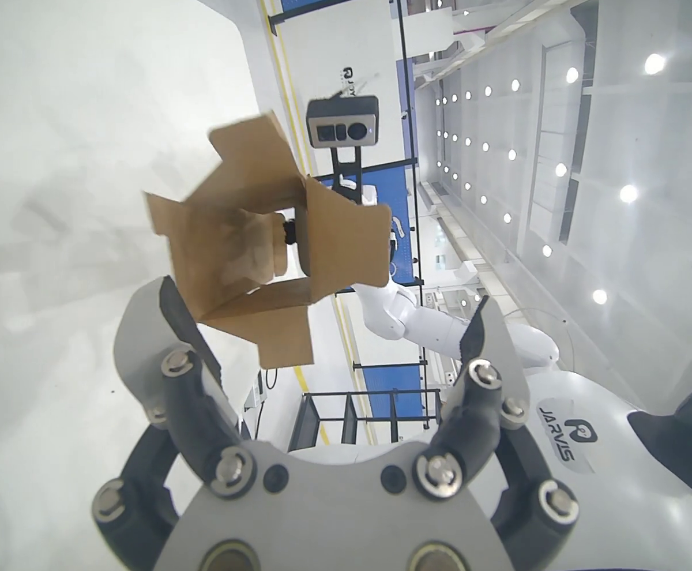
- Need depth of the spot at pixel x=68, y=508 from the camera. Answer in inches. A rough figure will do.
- About 7 inches
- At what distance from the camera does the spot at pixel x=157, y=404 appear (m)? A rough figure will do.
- About 0.07 metres
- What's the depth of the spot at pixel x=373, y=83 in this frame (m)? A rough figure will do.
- About 2.49 metres
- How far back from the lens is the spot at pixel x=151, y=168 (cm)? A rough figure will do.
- About 30 centimetres
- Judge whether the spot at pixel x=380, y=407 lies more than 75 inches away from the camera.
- Yes
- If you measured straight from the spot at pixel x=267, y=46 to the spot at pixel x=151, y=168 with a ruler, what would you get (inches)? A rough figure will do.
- About 112 inches
